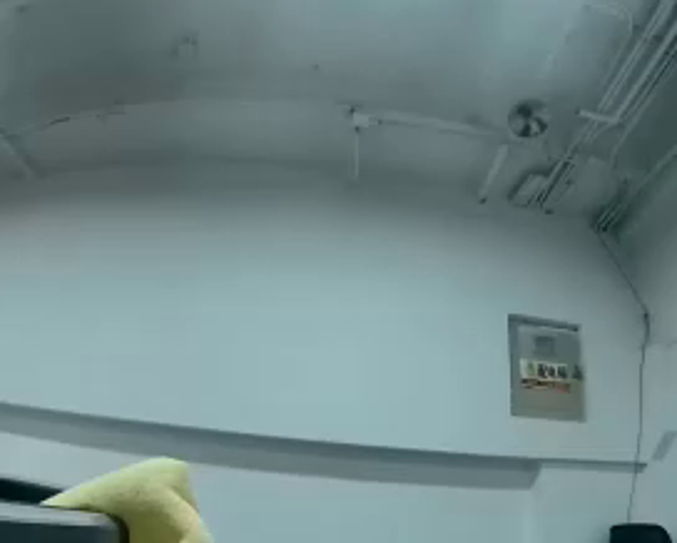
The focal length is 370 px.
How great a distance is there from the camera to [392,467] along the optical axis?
155.2 centimetres

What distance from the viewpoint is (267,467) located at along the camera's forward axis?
5.065ft

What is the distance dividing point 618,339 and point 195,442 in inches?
92.27

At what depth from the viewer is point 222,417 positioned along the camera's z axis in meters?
1.550

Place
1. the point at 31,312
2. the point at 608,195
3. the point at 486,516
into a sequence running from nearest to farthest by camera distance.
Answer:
the point at 486,516
the point at 31,312
the point at 608,195

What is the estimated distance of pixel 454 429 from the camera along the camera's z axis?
1531mm

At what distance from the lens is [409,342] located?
1.754 m

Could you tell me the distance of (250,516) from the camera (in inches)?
56.02

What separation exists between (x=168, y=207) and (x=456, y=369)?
182.7cm

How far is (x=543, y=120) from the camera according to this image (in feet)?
5.294

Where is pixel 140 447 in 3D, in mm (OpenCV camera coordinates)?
(-984, 790, 1575)

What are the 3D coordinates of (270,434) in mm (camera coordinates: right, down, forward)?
(-309, 692, 1512)

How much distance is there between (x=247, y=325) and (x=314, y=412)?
538mm

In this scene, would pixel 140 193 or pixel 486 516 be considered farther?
pixel 140 193

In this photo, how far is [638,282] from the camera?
1970mm

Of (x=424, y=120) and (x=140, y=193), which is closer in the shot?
(x=424, y=120)

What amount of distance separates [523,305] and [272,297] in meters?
1.313

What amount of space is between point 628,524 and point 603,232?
5.868 feet

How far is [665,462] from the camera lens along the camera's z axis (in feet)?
4.475

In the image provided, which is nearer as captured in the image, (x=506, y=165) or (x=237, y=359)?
(x=237, y=359)

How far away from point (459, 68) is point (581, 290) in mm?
1360

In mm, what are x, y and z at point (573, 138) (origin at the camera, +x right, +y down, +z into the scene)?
(1249, -798, 1909)

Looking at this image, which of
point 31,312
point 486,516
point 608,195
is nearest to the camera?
point 486,516
